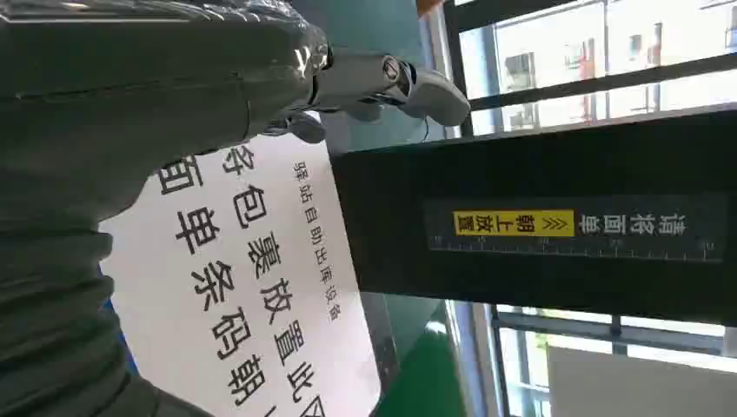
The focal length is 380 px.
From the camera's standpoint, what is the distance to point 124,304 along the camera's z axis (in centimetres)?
19.8

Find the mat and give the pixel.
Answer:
[253,287]
